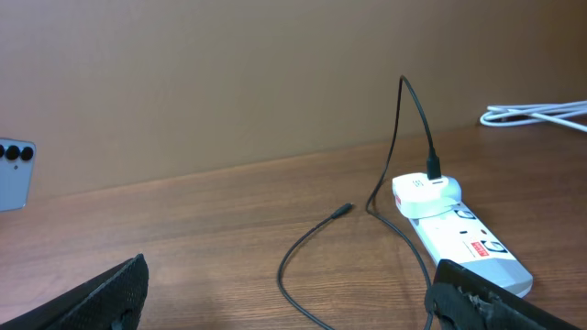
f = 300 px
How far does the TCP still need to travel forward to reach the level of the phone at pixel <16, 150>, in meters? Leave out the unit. 0.186
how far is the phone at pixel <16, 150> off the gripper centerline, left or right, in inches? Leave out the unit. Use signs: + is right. -10.3
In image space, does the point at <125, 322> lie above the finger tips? no
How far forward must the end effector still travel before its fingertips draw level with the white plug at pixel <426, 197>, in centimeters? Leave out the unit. 21.4
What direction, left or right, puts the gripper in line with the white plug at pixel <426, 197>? right
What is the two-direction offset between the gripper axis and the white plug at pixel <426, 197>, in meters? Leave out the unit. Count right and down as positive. 0.150, 0.099
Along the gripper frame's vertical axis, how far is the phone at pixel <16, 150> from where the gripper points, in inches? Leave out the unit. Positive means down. 1.3
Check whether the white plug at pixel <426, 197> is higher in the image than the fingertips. yes
